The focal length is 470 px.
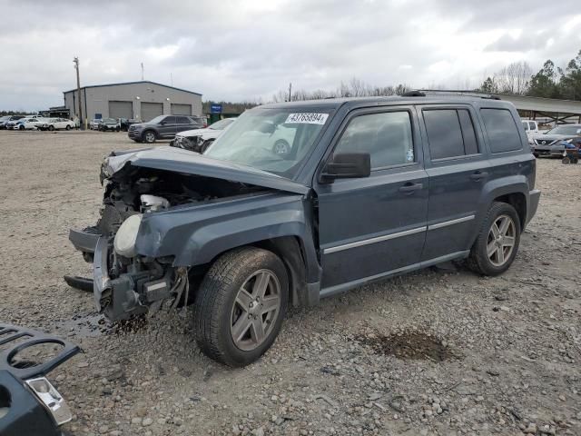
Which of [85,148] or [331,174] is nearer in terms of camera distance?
[331,174]

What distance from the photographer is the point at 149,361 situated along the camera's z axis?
333 centimetres

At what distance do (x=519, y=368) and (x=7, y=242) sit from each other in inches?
236

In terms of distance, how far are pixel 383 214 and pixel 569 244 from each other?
3.66 metres

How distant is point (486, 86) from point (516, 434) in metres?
75.6

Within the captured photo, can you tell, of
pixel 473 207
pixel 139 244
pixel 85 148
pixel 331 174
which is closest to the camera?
pixel 139 244

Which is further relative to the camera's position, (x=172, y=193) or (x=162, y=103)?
(x=162, y=103)

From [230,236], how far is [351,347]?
4.37 feet

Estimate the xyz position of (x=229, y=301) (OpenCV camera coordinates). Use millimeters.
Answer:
(-388, 526, 2992)

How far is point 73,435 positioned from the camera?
2.45 meters

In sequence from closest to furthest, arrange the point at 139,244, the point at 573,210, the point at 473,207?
the point at 139,244
the point at 473,207
the point at 573,210

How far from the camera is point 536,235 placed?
6543 mm

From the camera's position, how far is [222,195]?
11.7 feet

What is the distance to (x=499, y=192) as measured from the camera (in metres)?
4.77

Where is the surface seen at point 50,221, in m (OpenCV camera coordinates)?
(-3.63, 0.05, 7.14)

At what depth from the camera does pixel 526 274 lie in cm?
508

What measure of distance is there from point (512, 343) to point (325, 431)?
5.89 ft

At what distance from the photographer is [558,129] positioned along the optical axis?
67.3 ft

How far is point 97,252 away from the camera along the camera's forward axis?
3480mm

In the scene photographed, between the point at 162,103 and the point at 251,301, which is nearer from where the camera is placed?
the point at 251,301

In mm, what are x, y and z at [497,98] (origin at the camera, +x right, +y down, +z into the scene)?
(2280, -1318, 5211)

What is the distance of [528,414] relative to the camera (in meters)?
2.78

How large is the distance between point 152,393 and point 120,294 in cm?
69
